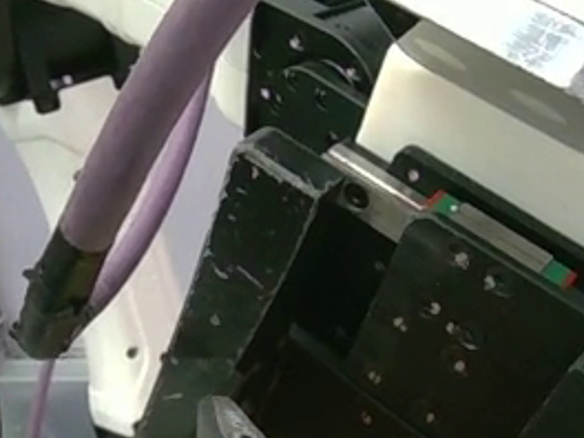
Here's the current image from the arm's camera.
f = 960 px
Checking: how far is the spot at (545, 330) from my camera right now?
About 18.0 cm.
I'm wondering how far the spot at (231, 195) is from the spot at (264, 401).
About 5.9 cm.
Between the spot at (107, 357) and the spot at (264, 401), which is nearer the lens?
The spot at (264, 401).
